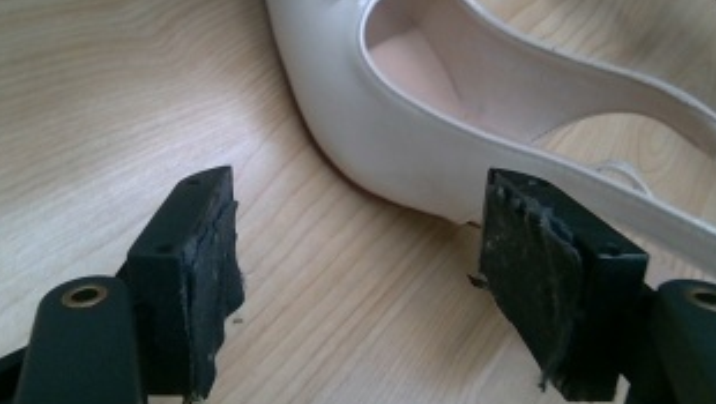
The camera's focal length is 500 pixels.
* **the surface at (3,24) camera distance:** 13.9 cm
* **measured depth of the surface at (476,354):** 18.8 cm
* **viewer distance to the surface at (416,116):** 15.2 cm
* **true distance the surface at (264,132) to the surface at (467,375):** 11.2 cm
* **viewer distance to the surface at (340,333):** 16.2 cm
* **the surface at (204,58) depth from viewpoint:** 17.1 cm
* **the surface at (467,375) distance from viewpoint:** 18.2 cm
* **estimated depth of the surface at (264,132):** 17.4 cm
